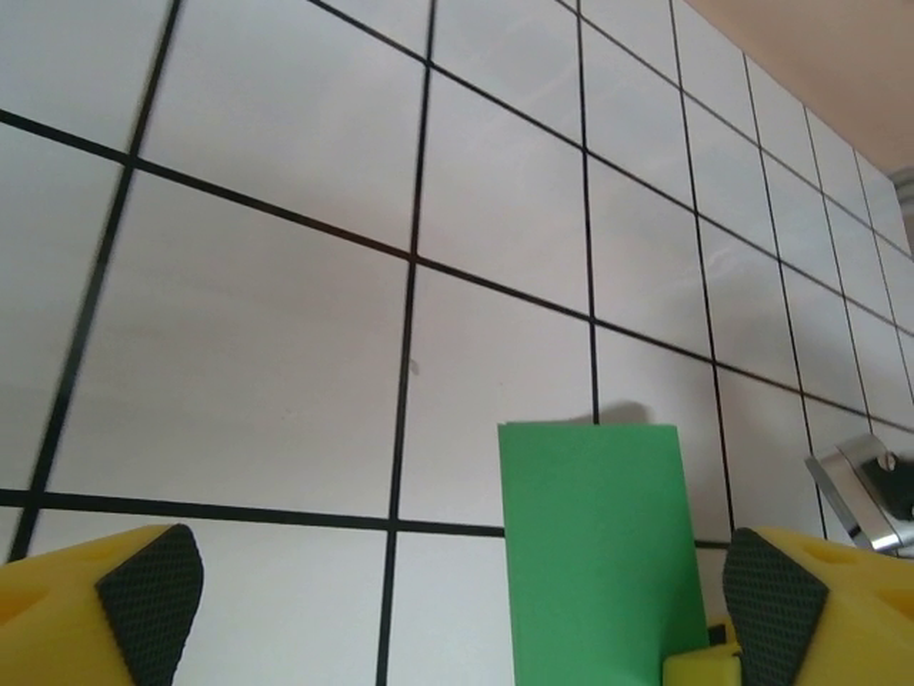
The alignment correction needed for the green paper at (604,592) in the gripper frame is 6 cm to the right and 12 cm down.
